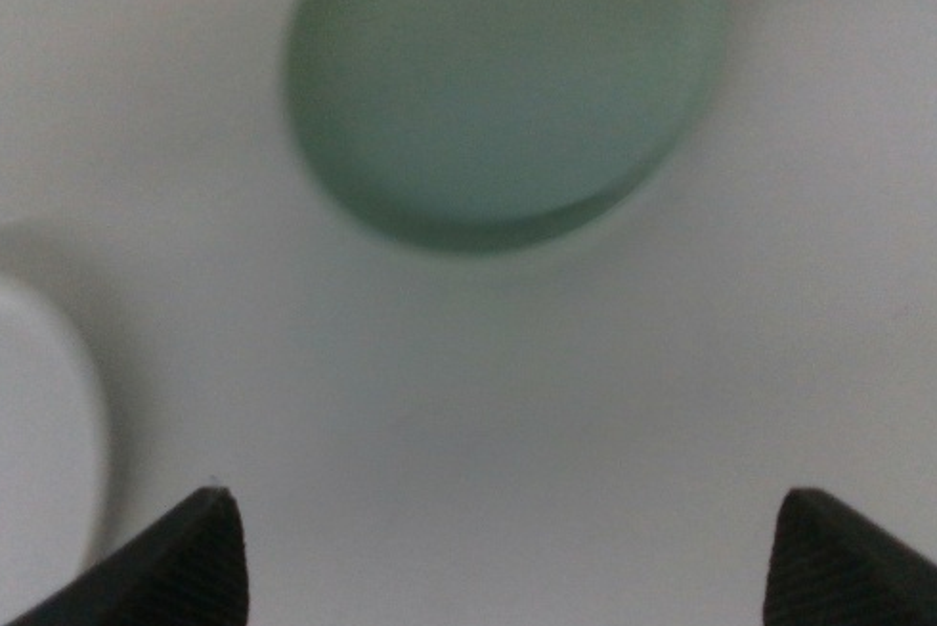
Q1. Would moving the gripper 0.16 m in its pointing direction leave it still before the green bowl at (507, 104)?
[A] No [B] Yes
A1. [B]

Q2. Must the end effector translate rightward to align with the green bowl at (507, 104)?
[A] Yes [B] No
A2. [A]

